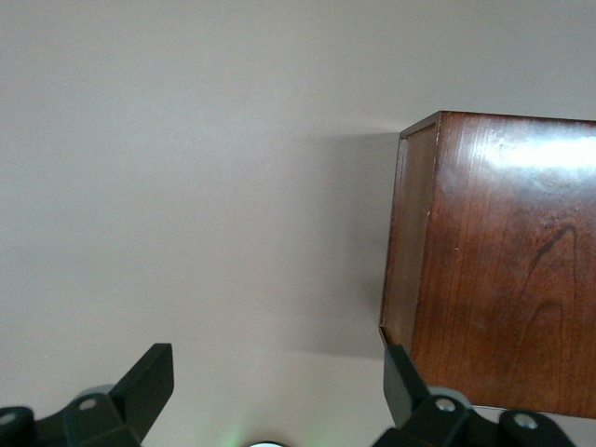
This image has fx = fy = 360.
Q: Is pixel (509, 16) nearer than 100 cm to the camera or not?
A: Yes
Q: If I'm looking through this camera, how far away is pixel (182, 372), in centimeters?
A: It's about 68.0 cm away.
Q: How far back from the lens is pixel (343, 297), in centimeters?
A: Somewhere near 64.2 cm.
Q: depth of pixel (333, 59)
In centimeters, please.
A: Depth: 58.9 cm.
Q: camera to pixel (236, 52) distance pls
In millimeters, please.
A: Roughly 596 mm.
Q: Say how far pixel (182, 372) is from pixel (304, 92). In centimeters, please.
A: I'd say 55.5 cm.
